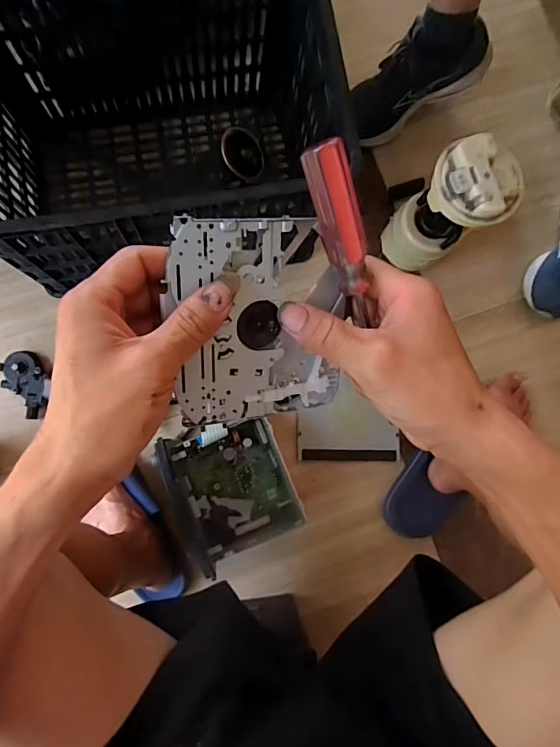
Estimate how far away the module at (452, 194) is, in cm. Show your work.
Edges: (393, 265), (509, 150)
Actual span ≈ 25.4 cm
Span in pixels = √((509 − 393)² + (265 − 150)²) = 163 px
Focal length ≈ 430 px
Depth = focal length × actual span / span in pixels = 430 × 25.4 / 163 = 67.0 cm
